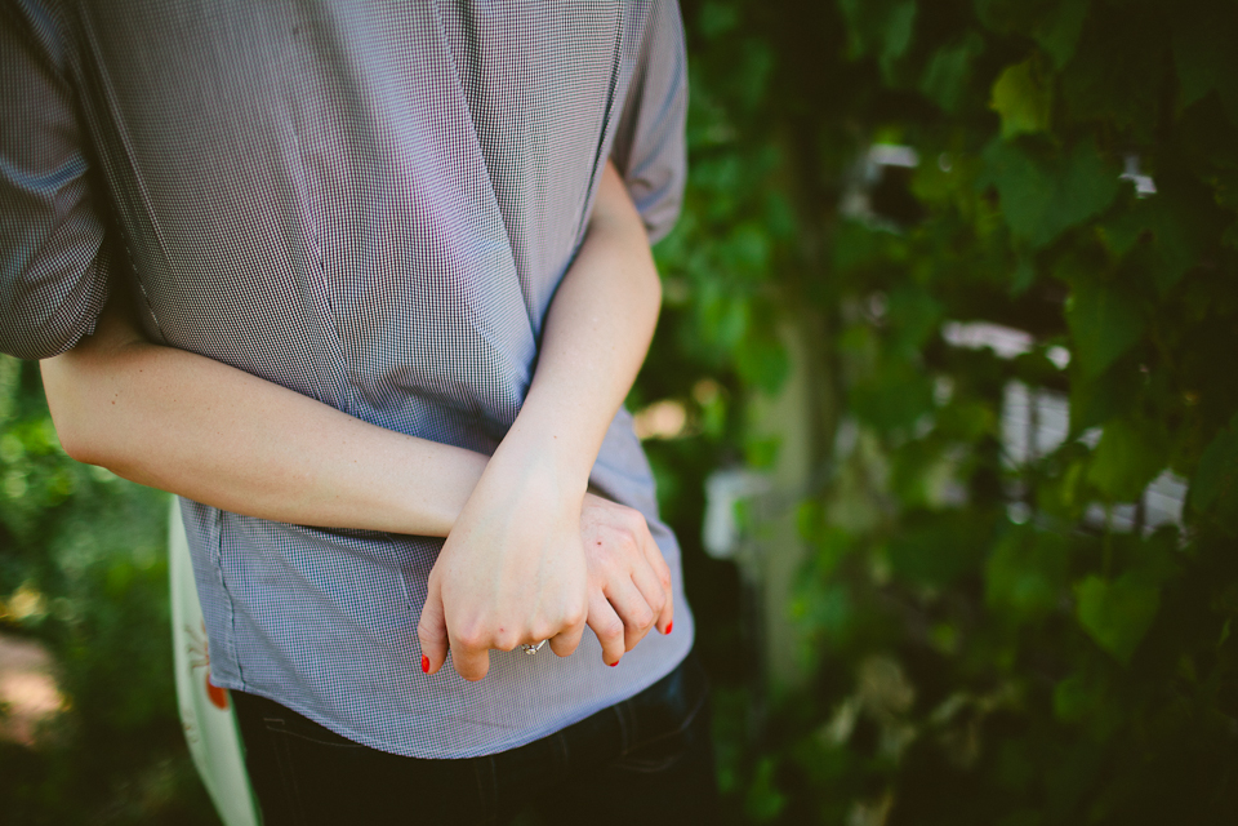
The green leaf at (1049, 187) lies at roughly six hundred forty-six millimetres from the camera.
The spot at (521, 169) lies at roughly four hundred forty-eight millimetres from the camera.
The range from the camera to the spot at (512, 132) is four hundred forty millimetres.
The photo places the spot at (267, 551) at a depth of four hundred fifty-six millimetres.
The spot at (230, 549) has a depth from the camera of four hundred sixty-seven millimetres.
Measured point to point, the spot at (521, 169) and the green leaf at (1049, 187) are four hundred seventeen millimetres apart.
